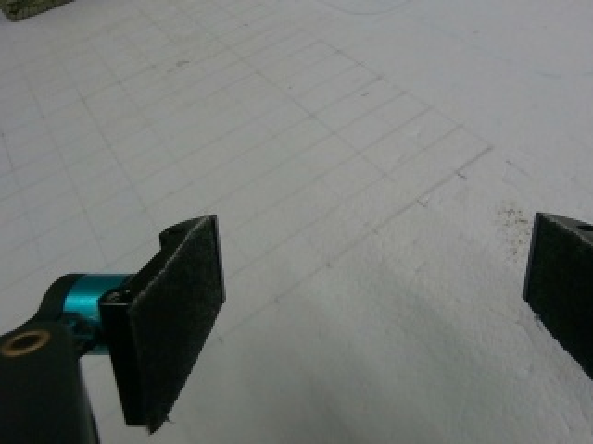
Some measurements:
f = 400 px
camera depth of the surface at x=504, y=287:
13.5 cm
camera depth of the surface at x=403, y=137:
19.0 cm
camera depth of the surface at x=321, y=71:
23.5 cm
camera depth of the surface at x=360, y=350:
13.2 cm
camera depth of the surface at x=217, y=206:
18.4 cm
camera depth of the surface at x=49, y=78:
28.5 cm
